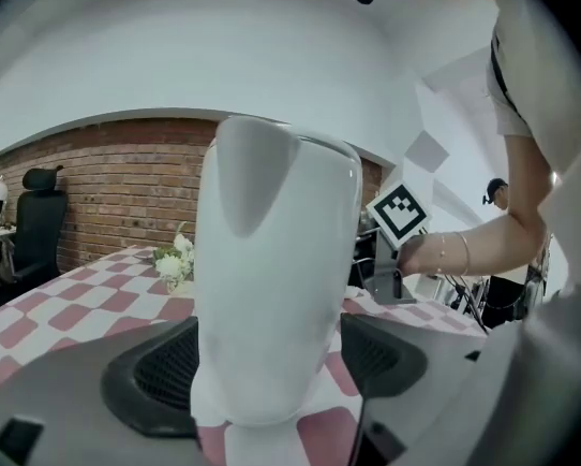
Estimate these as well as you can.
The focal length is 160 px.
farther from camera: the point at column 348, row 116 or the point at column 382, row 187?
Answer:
point at column 382, row 187
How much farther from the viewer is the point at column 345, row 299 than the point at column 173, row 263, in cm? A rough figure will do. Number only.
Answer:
8
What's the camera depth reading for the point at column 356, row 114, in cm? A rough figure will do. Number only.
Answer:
83
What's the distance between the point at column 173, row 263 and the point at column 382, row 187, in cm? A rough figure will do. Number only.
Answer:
129
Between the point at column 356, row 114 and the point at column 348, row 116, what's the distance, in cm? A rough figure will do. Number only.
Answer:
7
